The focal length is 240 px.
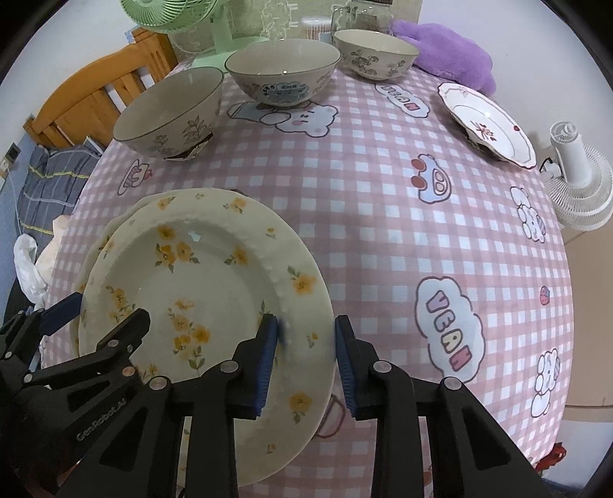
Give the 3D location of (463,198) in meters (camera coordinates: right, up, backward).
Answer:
(0.163, 0.066, -0.196)

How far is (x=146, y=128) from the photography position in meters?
0.189

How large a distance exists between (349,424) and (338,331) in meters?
0.093

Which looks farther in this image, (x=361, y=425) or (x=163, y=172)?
(x=163, y=172)

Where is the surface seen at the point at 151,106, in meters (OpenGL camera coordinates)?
(-0.177, 0.180, -0.184)

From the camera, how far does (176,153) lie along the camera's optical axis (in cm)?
19.0

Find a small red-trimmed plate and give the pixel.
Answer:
(487,119)

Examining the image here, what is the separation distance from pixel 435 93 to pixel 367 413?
42.3cm

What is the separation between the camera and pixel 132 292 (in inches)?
5.83

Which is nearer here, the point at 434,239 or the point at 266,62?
the point at 434,239

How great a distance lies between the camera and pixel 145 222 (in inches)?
5.59

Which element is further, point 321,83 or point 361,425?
point 321,83

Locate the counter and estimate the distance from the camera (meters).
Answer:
(383, 199), 0.195 meters

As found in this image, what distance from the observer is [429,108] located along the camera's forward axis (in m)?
0.245

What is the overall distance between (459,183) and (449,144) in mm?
63

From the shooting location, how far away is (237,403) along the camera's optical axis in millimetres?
62

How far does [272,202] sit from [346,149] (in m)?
0.095

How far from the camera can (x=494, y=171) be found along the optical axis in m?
0.210

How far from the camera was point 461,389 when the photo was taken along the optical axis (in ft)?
0.193
